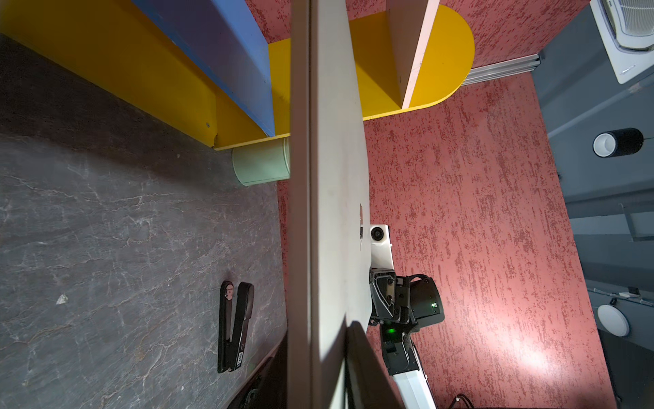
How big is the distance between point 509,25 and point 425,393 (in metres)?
0.860

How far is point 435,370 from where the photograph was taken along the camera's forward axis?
743 mm

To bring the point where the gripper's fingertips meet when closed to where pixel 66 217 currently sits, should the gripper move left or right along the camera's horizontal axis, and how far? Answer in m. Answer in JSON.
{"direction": "left", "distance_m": 0.272}

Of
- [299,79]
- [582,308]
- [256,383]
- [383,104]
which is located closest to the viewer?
[299,79]

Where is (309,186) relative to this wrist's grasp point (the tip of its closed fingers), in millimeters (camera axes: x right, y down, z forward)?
(-4, -54, -37)

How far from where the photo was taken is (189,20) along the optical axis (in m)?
0.254

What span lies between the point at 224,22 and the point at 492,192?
859 mm

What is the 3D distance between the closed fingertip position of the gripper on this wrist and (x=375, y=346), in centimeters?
81.7

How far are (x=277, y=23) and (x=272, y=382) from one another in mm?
659

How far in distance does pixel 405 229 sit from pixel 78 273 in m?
0.786

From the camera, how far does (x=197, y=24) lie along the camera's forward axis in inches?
10.52

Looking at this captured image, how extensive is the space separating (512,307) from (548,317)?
0.329ft

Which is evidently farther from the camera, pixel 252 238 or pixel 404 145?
pixel 404 145

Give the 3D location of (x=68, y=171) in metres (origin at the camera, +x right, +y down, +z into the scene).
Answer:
(-0.278, -0.033, 0.248)

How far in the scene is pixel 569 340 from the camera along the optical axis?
2.253 feet

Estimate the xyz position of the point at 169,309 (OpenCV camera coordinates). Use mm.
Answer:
(-236, 151, 348)

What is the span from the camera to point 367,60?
0.457 m

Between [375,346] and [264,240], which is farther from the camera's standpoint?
[375,346]

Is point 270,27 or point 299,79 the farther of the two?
point 270,27

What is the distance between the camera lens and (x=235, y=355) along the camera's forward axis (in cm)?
43.7

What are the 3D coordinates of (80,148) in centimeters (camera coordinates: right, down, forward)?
(-27.9, -5.9, 26.2)

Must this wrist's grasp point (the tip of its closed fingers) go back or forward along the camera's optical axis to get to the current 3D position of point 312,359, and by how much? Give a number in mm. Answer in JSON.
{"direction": "back", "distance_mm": 43}

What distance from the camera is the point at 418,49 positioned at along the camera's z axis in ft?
0.965

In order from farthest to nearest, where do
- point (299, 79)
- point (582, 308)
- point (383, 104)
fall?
point (582, 308) > point (383, 104) > point (299, 79)

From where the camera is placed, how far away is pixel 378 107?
1.447 ft

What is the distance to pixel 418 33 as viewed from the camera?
0.912 feet
